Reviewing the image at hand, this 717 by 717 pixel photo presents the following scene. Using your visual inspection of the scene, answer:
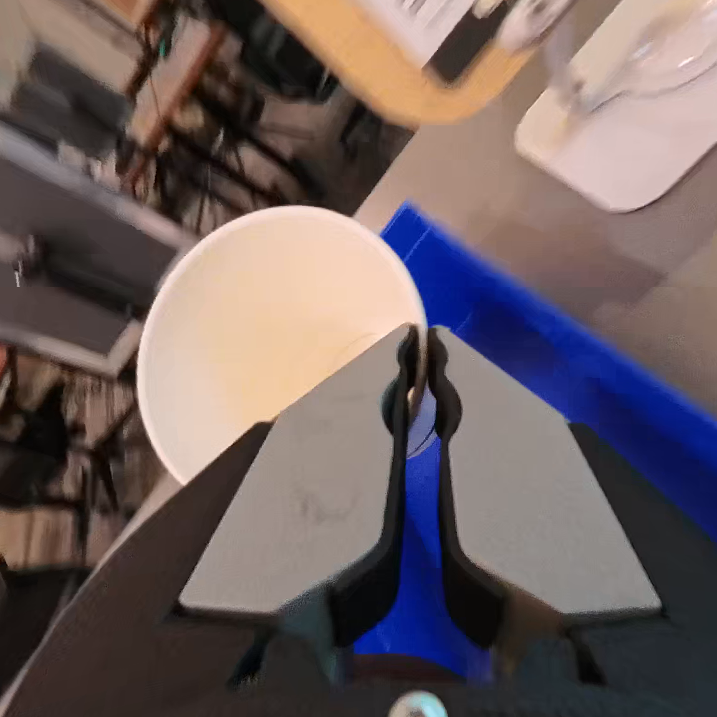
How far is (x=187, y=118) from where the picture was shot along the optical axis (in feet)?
12.719

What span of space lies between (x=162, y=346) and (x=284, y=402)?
4.1cm

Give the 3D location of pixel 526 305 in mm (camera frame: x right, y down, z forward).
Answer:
(88, -27, 253)

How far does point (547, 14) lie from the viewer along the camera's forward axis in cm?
21.8

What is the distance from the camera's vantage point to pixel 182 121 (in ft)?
12.848

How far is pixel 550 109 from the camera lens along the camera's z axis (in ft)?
1.312

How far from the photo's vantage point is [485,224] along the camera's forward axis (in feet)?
1.368

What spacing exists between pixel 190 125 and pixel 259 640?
4272mm

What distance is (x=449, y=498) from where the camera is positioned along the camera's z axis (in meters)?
0.078

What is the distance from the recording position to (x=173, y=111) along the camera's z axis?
193.2cm

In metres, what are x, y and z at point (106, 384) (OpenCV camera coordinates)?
(-1.762, 0.207, 3.857)

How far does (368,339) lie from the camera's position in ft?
0.535

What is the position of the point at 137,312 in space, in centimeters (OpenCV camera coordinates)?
(-27.7, -5.6, 69.1)

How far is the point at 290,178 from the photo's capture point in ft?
9.106
